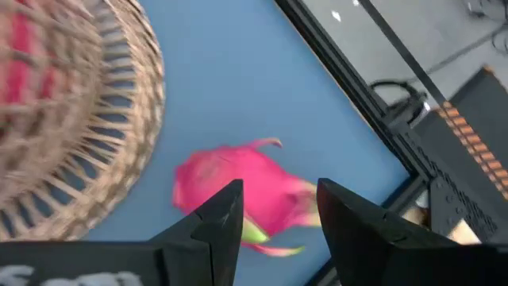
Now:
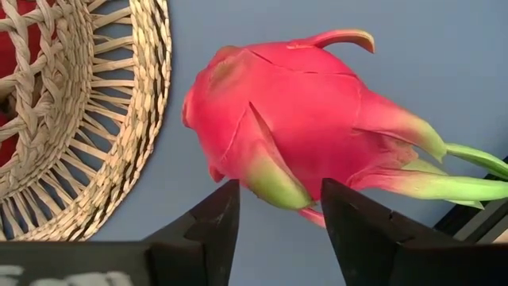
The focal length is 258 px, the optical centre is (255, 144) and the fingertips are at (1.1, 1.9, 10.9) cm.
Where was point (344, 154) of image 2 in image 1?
[278, 208]
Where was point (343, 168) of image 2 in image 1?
[279, 217]
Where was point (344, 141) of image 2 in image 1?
[277, 201]
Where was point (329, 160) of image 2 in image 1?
[271, 213]
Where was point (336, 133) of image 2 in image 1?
[273, 197]
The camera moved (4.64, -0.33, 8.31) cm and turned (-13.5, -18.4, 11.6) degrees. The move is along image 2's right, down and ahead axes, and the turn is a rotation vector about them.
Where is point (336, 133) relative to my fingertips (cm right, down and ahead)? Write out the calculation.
In image 1: (273, 197)
Lens distortion: small
With the camera's turn undone = (273, 197) rotated by (13.5, 18.4, -11.6) degrees = (365, 123)
Disparity in x = 365 − 336 = 29 px
Pixels from centre = 365 − 255 = 110 px
Depth = (focal length × move right − pixels from centre × move ahead) / disparity = (258 × 4.64 − 110 × 8.31) / 29 = (1197.12 − 914.1) / 29 = 283.02 / 29 = 9.8 cm
Right of the camera = (x − centre x) × depth / focal length = (336 − 255) × 9.8 / 258 = 3.1 cm
Down from the camera = (y − centre y) × depth / focal length = (133 − 144) × 9.8 / 258 = -0.4 cm
From the fingertips = (right, down, depth) − fingertips = (3.1, -0.4, 9.8) − (1.1, 1.9, 10.9) = (2.0, -2.3, -1.1) cm
Between the fingers? no
